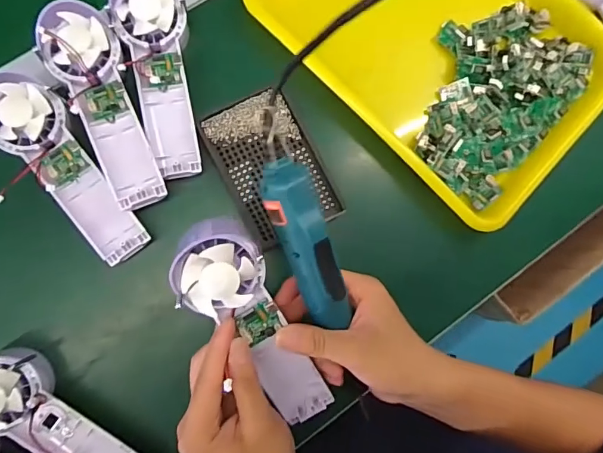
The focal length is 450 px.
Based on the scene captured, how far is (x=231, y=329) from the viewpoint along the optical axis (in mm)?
316

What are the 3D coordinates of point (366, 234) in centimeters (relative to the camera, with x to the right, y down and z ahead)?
(6.6, 0.8, 46.6)

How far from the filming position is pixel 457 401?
34.1cm

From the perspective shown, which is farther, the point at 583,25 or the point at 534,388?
the point at 583,25

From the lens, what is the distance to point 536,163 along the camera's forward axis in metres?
0.457

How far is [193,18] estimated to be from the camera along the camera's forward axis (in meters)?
0.452

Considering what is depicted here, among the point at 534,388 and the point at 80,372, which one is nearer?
the point at 534,388

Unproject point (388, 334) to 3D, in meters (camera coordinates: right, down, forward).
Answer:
(0.063, 0.078, 0.329)

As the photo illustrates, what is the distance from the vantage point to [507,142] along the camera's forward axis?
1.473ft

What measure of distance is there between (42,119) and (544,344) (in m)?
1.264

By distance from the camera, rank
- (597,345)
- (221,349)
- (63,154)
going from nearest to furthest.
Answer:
1. (221,349)
2. (63,154)
3. (597,345)

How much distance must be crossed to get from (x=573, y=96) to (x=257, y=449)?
452 millimetres

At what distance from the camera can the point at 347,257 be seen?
0.466 metres

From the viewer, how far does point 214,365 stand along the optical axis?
1.021 feet

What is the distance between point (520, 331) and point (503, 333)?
50 millimetres

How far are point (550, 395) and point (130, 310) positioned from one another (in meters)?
0.357

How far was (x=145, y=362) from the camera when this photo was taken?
0.390m

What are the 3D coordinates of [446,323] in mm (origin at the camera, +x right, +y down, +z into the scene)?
(145, 97, 452)

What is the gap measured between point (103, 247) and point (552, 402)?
38.0 cm

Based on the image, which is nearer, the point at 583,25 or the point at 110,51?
the point at 110,51

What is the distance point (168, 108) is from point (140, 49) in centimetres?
5.6

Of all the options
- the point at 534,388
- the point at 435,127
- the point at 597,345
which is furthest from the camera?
the point at 597,345

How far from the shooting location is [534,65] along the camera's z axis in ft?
1.494
